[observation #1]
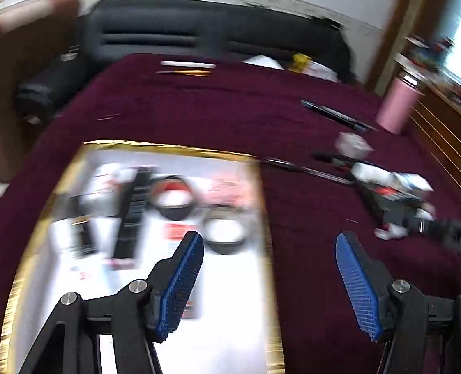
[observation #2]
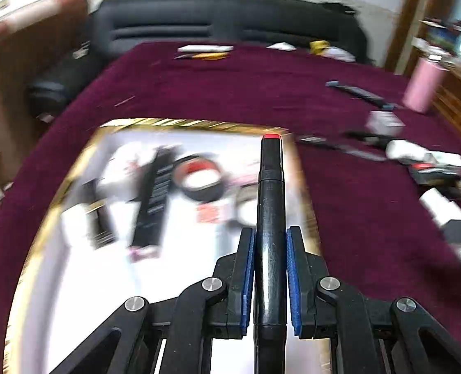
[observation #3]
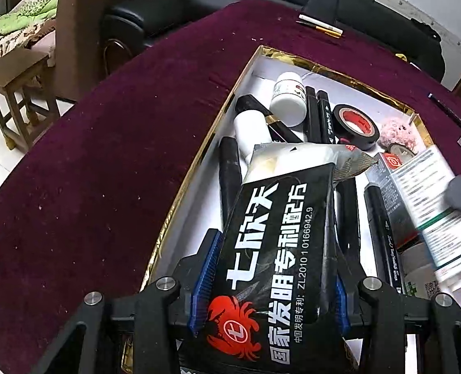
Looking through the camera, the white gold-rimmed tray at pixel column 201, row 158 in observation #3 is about 0.142 meters away.
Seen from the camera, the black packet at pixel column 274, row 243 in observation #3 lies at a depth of 0.097 meters.
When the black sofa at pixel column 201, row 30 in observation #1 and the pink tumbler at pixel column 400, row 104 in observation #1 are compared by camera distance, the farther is the black sofa.
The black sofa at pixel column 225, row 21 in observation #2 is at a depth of 1.207 meters.
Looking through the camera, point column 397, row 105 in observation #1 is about 0.501 meters away.
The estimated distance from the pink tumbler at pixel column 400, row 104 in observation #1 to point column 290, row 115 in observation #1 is 0.294 meters.
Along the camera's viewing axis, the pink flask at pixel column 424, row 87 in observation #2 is 0.432 meters out.
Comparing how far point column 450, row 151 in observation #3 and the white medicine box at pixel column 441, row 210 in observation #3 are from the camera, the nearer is the white medicine box at pixel column 441, row 210 in observation #3.
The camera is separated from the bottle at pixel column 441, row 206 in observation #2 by 0.243 meters.
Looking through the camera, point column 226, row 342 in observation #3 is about 0.083 meters away.
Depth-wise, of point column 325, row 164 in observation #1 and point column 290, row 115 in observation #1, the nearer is point column 325, row 164 in observation #1.
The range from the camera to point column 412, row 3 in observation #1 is 0.968 meters.
